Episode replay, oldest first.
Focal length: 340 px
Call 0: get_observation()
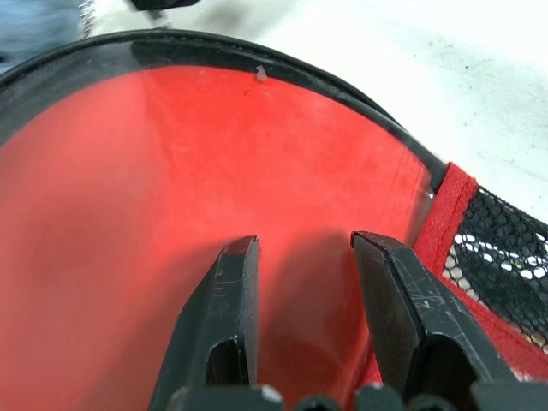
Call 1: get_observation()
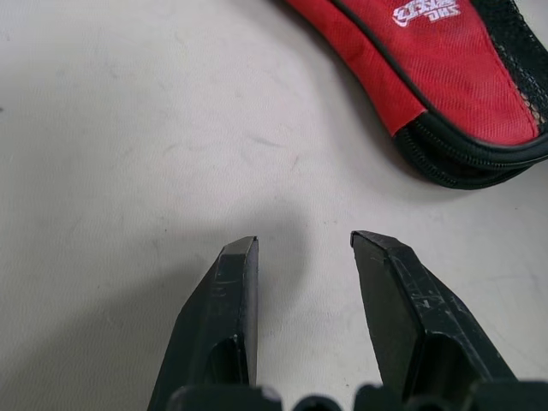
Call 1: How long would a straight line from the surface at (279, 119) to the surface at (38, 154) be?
3.5 inches.
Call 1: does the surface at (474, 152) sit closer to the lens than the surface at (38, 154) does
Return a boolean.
False
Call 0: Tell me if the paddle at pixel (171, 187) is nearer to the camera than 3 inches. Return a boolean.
False
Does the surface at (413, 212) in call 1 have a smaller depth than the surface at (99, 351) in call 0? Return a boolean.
False
